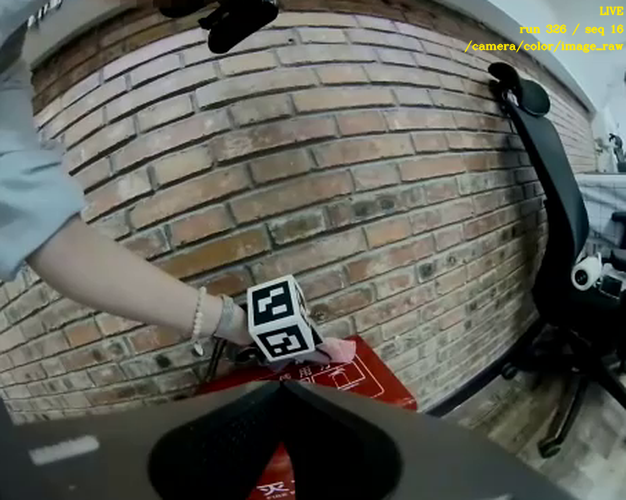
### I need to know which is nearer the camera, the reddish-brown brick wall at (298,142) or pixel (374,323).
reddish-brown brick wall at (298,142)

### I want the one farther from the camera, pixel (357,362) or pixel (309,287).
pixel (309,287)

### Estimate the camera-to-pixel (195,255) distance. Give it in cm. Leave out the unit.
35.0

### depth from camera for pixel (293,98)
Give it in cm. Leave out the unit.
37.7

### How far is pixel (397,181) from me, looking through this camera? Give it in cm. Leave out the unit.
45.0

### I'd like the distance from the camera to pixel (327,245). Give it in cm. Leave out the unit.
41.8

